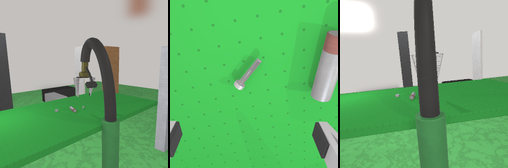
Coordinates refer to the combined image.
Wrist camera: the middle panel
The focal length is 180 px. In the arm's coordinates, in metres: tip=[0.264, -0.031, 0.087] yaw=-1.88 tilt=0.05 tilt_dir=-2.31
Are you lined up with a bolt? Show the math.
Bolt: at (241, 82)
Going straight down, the gripper lands at: (243, 65)
Offset right in the image ≈ -0.002 m
Offset up in the image ≈ -0.015 m
Image right, in the arm's axes = (cos(yaw), sin(yaw)) = (cos(-1.88), sin(-1.88)) = (-0.304, -0.953)
Image up, in the arm's axes = (-sin(yaw), cos(yaw)) = (0.953, -0.304)
Move = offset right × image right + offset up × image up = -0.002 × (-0.304, -0.953) + (-0.015) × (0.953, -0.304) = (-0.014, 0.006) m
Goal = tip + move = (0.264, -0.031) + (-0.014, 0.006) = (0.250, -0.025) m
Distance to move = √((-0.014)² + 0.006²) = 0.015 m
Lined up (within 0.02 m)? 0.015 < 0.02, so yes
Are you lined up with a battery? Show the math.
Battery: at (330, 64)
Going straight down, the gripper lands at: (243, 65)
Offset right in the image ≈ 0.081 m
Offset up in the image ≈ 0.008 m
Image right, in the arm's axes = (cos(yaw), sin(yaw)) = (cos(-1.88), sin(-1.88)) = (-0.304, -0.953)
Image up, in the arm's axes = (-sin(yaw), cos(yaw)) = (0.953, -0.304)
Move = offset right × image right + offset up × image up = 0.081 × (-0.304, -0.953) + 0.008 × (0.953, -0.304) = (-0.017, -0.080) m
Goal = tip + move = (0.264, -0.031) + (-0.017, -0.080) = (0.247, -0.111) m
Distance to move = √((-0.017)² + (-0.080)²) = 0.082 m
Lined up (within 0.02 m)? 0.082 ≥ 0.02, so no
